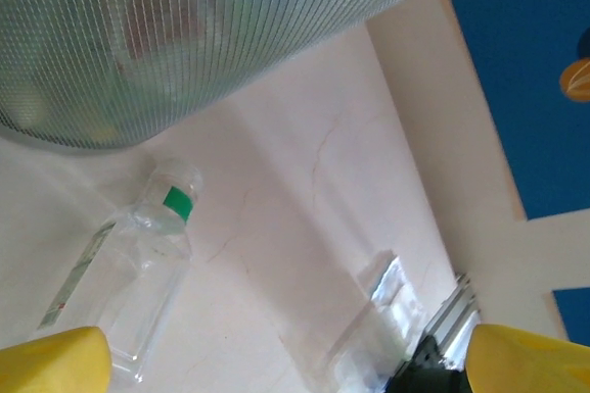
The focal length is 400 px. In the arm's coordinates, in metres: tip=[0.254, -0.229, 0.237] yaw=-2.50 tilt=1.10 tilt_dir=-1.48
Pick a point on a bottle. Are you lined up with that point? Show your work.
Bottle: at (142, 280)
Going straight down, the gripper lands at: (22, 363)
Gap right in the image: about 0.040 m
Gap up in the image: about 0.046 m
Image right, in the arm's axes = (cos(yaw), sin(yaw)) = (cos(-2.50), sin(-2.50)) = (-0.801, -0.598)
Image up, in the arm's axes = (-sin(yaw), cos(yaw)) = (0.598, -0.801)
Move = gap right * image right + gap up * image up = 0.040 * (-0.801, -0.598) + 0.046 * (0.598, -0.801) = (-0.005, -0.061) m
Target = tip + move = (0.254, -0.229) + (-0.005, -0.061) = (0.249, -0.290) m
Length of the move = sqrt((-0.005)^2 + (-0.061)^2) = 0.061 m
Lined up (within 0.02 m)? 0.061 >= 0.02, so no
